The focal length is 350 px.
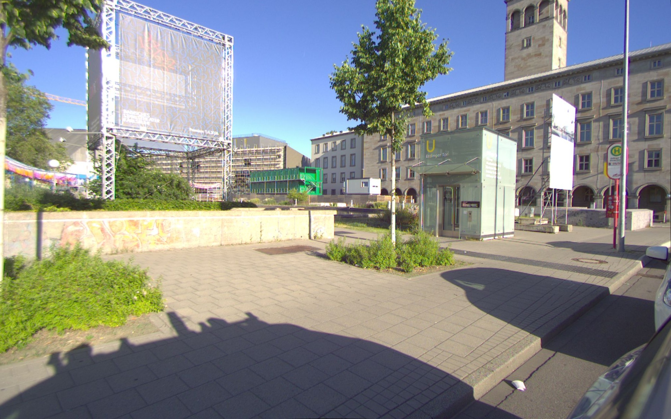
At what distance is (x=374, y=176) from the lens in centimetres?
6306

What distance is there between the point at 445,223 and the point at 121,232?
470 inches

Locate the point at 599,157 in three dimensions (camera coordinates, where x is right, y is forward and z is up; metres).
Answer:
(36.02, 46.45, 6.23)

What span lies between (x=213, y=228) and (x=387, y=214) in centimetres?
1198

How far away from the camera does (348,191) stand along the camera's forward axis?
66.7m

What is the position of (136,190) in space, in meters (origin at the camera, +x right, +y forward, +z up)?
(-8.05, 14.39, 0.59)

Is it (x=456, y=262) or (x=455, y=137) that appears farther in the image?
(x=455, y=137)

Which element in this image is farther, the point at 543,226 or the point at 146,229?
the point at 543,226

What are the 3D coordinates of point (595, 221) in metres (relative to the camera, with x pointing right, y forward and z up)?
(18.45, 24.17, -1.05)

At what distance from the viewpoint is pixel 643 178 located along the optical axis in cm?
4329

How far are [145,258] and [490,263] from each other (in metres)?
7.68

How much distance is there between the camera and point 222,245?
9273 millimetres

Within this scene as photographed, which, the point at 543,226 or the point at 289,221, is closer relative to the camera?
the point at 289,221

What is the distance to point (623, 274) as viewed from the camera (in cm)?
725

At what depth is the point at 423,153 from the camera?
15.2 m

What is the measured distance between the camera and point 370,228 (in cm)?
1602

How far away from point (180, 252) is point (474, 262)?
6916 millimetres

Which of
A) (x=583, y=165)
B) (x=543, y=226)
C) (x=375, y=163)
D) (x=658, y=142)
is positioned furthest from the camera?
(x=375, y=163)

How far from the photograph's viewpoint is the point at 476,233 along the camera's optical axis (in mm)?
13403

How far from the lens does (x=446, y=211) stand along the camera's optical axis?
15.2 metres

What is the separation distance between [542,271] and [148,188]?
559 inches

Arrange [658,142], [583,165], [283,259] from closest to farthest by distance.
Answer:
[283,259], [658,142], [583,165]

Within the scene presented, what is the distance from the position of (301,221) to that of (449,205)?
733 cm
